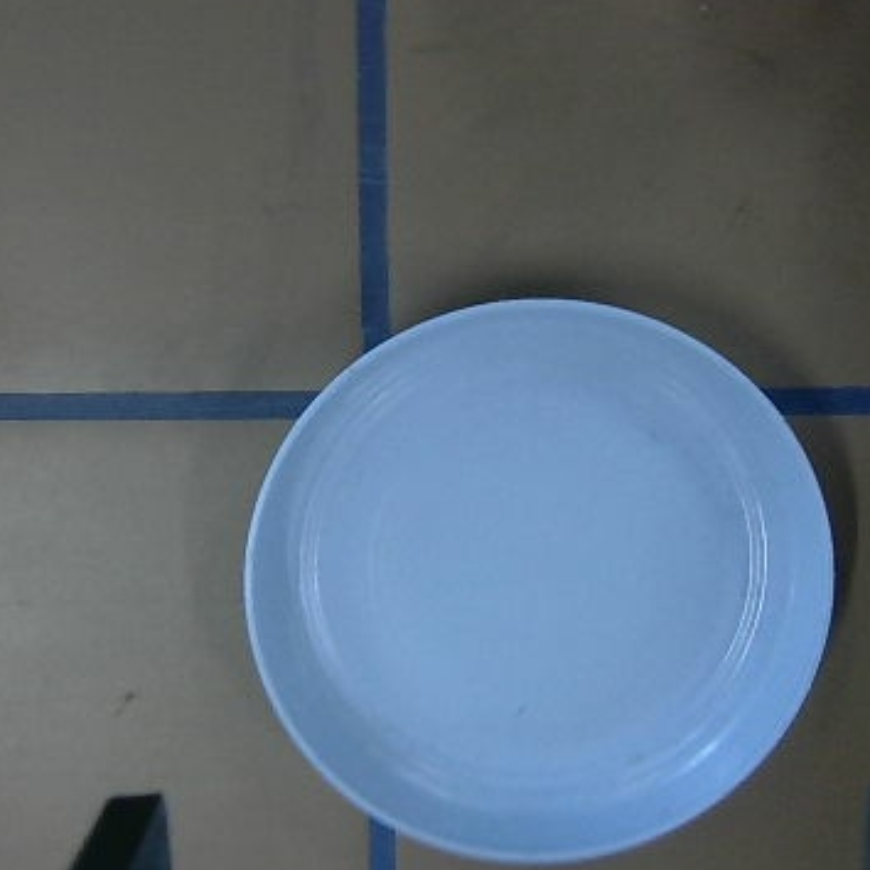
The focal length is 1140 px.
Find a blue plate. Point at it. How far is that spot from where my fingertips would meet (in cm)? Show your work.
Where the fingertips would meet: at (509, 814), depth ≈ 16.0 cm
Blue plate: at (536, 551), depth ≈ 40.8 cm
Forward = object depth − fingertip depth = 40.8 − 16.0 = 24.8 cm
Right of the fingertips ≈ 2.8 cm
Down from the fingertips ≈ -0.5 cm
Straight-line distance = √(forward² + right² + down²) = √(24.8² + 2.8² + (-0.5)²) = 25.0 cm
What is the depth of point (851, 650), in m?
0.41
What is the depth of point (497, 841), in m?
0.41
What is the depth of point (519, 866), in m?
0.43
